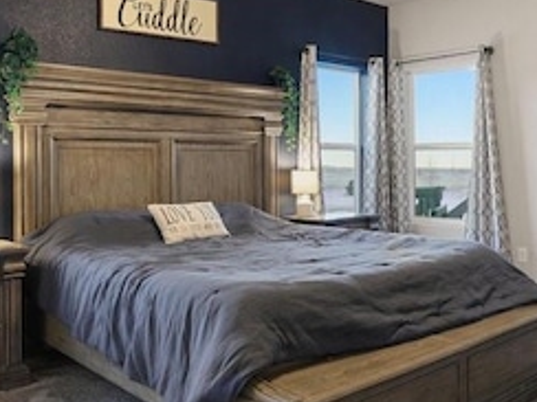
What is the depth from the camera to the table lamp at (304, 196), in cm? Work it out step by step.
Edge pixels: (303, 169), (305, 218)
True size parallel to the image plane ≈ 40.0 cm
Size in pixels = sqrt((305 - 303)^2 + (218 - 169)^2) = 49 px
Focal length ≈ 640 px
Depth = focal length * true size / size in pixels = 640 * 40.0 / 49 = 522.4 cm
